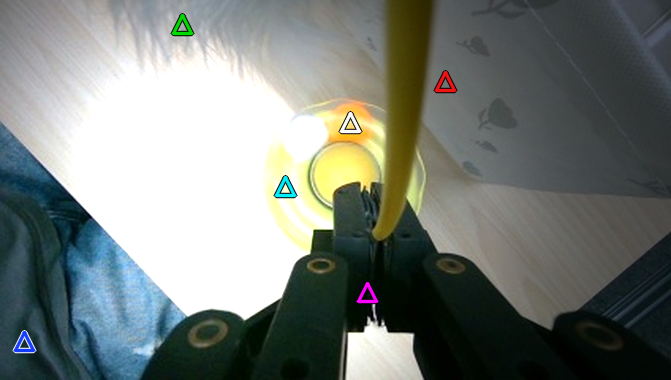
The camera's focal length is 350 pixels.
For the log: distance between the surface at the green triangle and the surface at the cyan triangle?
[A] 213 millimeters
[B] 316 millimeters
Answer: A
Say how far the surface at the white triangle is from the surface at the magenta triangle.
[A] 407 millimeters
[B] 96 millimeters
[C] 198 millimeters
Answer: B
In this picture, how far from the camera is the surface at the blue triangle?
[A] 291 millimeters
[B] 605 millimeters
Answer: A
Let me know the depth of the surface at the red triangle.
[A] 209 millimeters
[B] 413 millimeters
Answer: A
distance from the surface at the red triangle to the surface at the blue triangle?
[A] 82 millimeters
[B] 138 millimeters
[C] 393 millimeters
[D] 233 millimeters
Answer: C
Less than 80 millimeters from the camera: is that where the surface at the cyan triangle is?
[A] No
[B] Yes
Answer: A
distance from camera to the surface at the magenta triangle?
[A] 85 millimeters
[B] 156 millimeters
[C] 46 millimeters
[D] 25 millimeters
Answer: A
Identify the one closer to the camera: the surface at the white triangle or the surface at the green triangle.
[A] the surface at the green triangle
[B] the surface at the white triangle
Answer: B
